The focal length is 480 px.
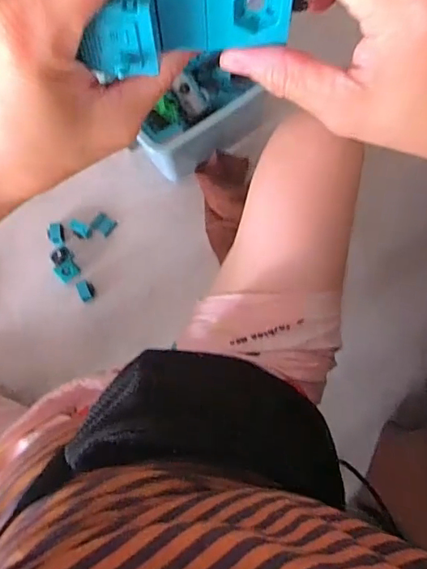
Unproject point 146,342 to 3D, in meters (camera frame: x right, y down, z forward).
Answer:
(-0.114, 0.099, 0.824)

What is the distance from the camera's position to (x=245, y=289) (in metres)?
0.478

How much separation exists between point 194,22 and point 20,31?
2.57 inches

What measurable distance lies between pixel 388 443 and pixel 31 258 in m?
0.660

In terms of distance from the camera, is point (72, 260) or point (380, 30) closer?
point (380, 30)

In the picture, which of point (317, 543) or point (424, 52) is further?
point (317, 543)

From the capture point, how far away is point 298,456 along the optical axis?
17.48 inches

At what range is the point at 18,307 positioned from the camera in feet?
2.764

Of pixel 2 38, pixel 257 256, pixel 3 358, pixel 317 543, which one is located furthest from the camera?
pixel 3 358

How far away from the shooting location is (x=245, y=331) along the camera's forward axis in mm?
461

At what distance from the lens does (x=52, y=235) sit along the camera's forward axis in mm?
861

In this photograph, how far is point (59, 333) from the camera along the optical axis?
825 mm

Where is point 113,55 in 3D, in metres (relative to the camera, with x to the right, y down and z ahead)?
(-0.035, -0.081, 0.171)

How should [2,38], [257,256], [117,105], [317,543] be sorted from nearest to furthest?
[2,38] < [117,105] < [317,543] < [257,256]

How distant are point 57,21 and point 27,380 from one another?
73.8cm

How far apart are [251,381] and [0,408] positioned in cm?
27.8

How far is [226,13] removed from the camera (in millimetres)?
178

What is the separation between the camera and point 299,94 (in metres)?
0.193

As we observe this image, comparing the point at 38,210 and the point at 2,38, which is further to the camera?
the point at 38,210

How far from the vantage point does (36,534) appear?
33.5cm

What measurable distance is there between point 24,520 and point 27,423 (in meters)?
0.122

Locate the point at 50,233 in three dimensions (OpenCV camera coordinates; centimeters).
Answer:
(-28.9, -9.1, 86.2)

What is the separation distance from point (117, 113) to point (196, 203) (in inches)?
27.39
